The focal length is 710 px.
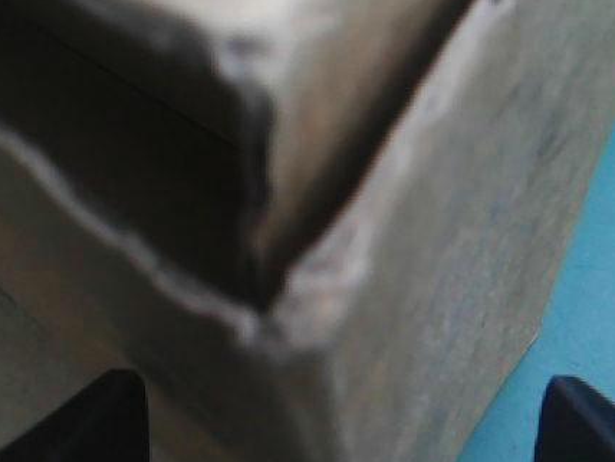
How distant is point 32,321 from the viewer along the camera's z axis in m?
0.25

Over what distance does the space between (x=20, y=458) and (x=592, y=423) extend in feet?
0.25

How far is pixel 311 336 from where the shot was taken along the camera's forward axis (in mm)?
65

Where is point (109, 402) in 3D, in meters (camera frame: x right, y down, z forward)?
(-0.029, 0.025, 0.105)

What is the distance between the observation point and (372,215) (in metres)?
0.07

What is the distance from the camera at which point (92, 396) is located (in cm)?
10.7

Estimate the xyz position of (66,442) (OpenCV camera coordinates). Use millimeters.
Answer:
(-31, 27, 93)

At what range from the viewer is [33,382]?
24.0cm

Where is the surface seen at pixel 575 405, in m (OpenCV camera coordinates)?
(0.040, 0.026, 0.104)

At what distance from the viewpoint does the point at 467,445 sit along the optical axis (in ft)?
0.70

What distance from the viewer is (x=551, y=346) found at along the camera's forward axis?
229mm

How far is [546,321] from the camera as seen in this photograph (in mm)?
234

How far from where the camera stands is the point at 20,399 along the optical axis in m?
0.24
